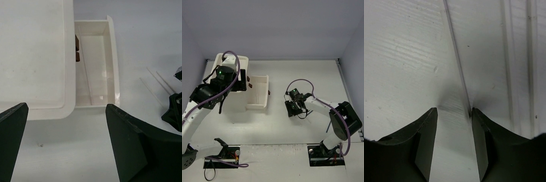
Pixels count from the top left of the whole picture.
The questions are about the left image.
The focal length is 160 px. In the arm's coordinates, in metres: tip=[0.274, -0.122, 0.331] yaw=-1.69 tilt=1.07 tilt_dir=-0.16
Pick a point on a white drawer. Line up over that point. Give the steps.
White drawer: pixel (116, 66)
Going straight down, the gripper lands at: (65, 109)
Error right in the image ≈ 0.143 m
Error up in the image ≈ 0.127 m
Image right, in the arm's axes = (cos(yaw), sin(yaw)) = (cos(-1.69), sin(-1.69)) = (-0.119, -0.993)
Image up, in the arm's axes = (-sin(yaw), cos(yaw)) = (0.993, -0.119)
Move = error right × image right + error up × image up = 0.143 × (-0.119, -0.993) + 0.127 × (0.993, -0.119) = (0.109, -0.157) m
Target = tip + move = (0.274, -0.122) + (0.109, -0.157) = (0.383, -0.279) m
Distance to move = √(0.109² + (-0.157)²) = 0.191 m
Lined up before moving (within 0.02 m)? 0.191 ≥ 0.02, so no
